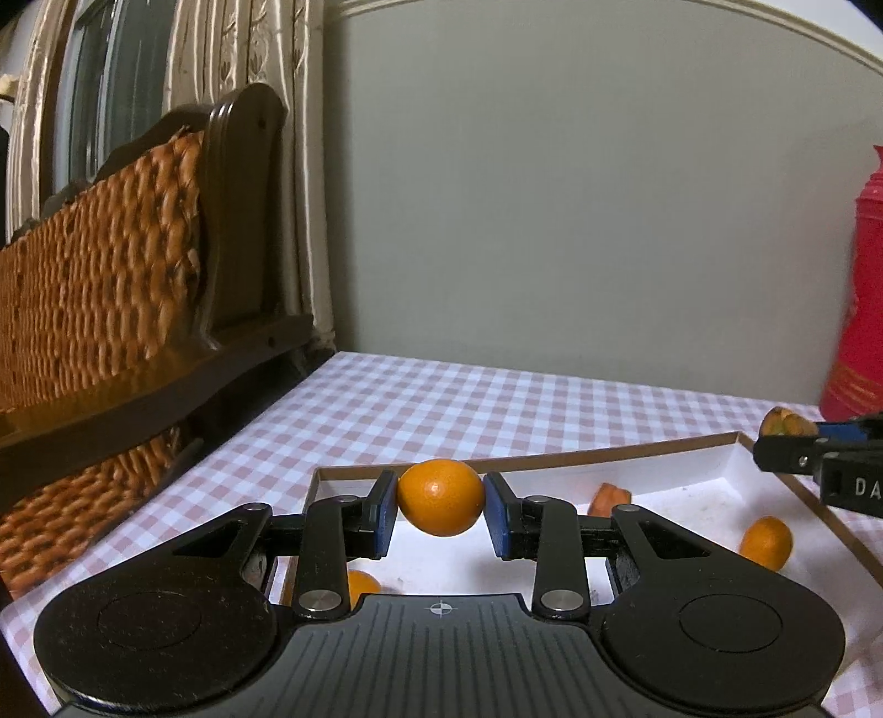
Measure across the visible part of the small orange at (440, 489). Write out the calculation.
Real size ≈ 2.8 cm
Opposite edges: (440, 459), (440, 536)
Apparent size = 536 - 459 = 77 px
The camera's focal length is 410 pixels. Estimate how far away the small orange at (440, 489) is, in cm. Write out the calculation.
Distance from the camera = focal length * real size / apparent size = 410 * 2.8 / 77 = 14.9 cm
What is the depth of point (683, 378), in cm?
48.8
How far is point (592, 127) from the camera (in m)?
0.41
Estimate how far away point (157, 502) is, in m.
0.27
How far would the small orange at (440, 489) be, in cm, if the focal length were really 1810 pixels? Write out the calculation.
Distance from the camera = focal length * real size / apparent size = 1810 * 2.8 / 77 = 65.8 cm
